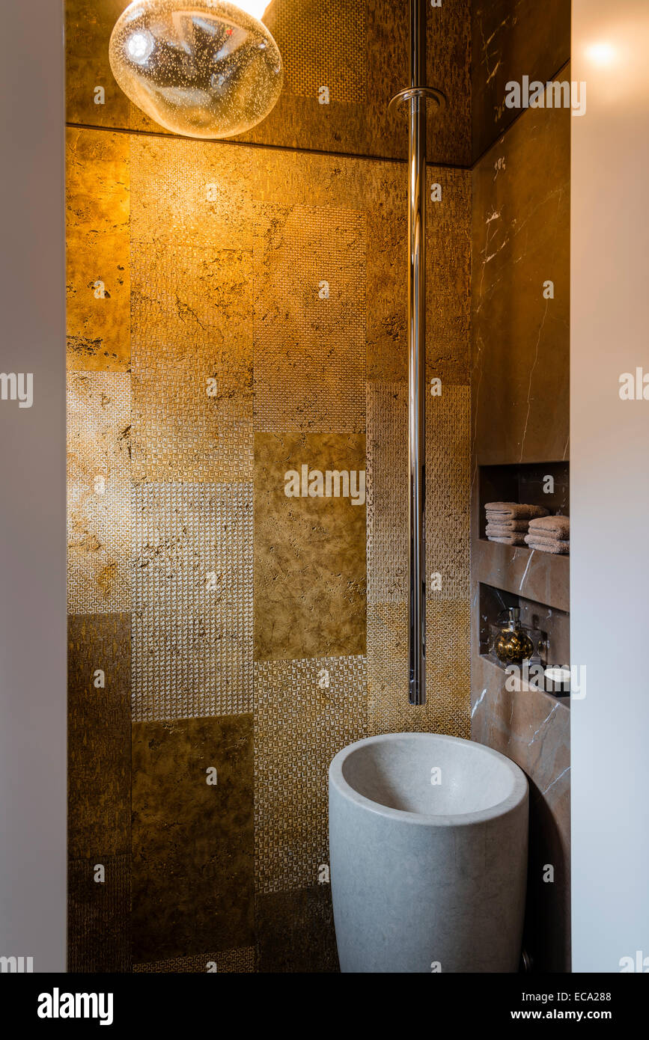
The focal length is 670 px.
the sink basin depth (from camera): 149 cm
width of the sink basin: 45 cm
